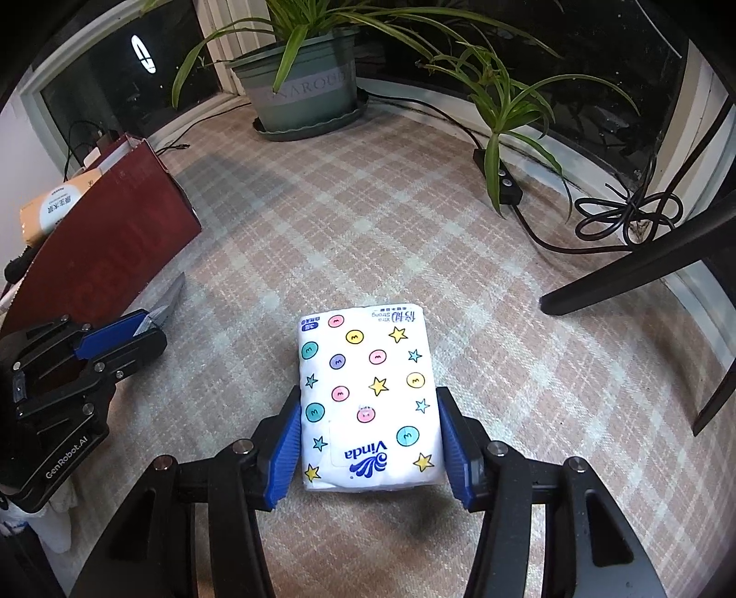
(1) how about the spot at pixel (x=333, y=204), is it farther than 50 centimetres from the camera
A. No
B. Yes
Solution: A. No
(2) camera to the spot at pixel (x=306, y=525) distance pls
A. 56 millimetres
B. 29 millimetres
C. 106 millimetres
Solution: C. 106 millimetres
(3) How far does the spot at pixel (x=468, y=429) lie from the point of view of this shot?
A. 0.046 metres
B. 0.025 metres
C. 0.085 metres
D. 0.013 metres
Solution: C. 0.085 metres
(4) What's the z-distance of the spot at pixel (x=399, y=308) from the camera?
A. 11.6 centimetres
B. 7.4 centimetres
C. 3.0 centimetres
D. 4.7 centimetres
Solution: A. 11.6 centimetres
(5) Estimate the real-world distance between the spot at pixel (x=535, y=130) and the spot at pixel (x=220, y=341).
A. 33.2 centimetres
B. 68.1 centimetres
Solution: A. 33.2 centimetres
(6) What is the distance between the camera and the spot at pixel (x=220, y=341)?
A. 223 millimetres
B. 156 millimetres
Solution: B. 156 millimetres
